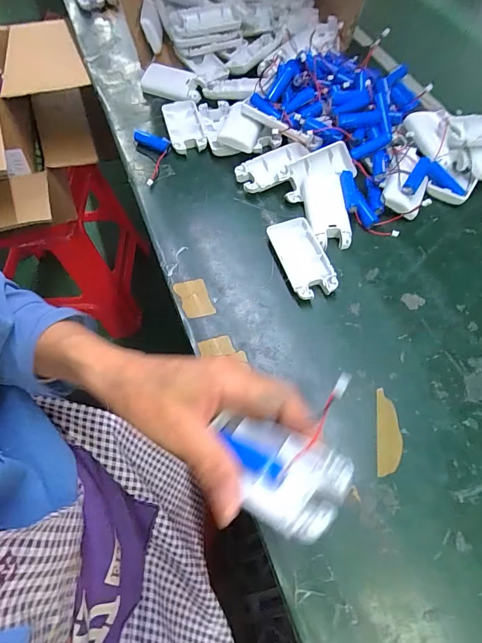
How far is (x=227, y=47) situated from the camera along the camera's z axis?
0.506 metres

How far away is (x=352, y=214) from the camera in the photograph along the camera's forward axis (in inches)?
15.30

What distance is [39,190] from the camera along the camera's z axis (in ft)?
2.202

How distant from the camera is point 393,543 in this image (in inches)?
10.48

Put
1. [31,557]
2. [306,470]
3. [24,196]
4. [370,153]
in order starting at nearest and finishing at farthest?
[306,470] → [31,557] → [370,153] → [24,196]

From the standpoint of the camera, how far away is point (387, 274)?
36.6 cm

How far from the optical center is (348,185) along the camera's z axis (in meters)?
0.395

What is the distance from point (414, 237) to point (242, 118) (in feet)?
0.818

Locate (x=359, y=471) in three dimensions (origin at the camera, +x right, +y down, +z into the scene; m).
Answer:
(0.095, 0.121, 0.291)

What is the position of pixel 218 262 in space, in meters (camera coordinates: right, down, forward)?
(-0.024, -0.063, 0.383)

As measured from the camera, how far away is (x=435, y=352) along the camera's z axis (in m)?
0.329

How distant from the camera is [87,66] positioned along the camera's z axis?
0.566 metres

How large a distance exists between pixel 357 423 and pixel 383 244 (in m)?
0.191

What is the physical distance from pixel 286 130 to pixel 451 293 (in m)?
0.257

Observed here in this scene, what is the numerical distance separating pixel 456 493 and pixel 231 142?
0.417 m

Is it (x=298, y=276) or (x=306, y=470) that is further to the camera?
(x=298, y=276)

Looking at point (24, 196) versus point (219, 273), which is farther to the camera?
point (24, 196)

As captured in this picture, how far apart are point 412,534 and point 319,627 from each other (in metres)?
0.092

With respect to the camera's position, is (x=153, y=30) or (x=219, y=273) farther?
(x=153, y=30)

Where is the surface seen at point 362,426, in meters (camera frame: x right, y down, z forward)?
(0.103, 0.089, 0.306)

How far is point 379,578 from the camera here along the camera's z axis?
0.258 m

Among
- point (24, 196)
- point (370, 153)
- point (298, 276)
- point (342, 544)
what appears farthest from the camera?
point (24, 196)

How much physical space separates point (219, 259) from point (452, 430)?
0.268m
